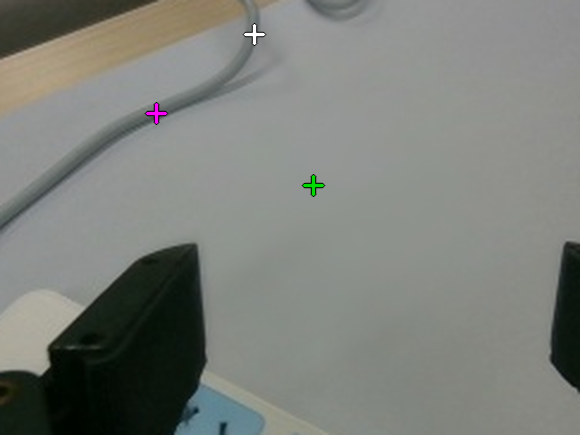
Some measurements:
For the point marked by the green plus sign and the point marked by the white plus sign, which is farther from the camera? It would be the point marked by the white plus sign.
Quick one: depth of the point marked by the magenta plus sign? Roughly 31.0 cm from the viewpoint.
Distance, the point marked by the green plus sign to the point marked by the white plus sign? The distance is about 11.4 cm.
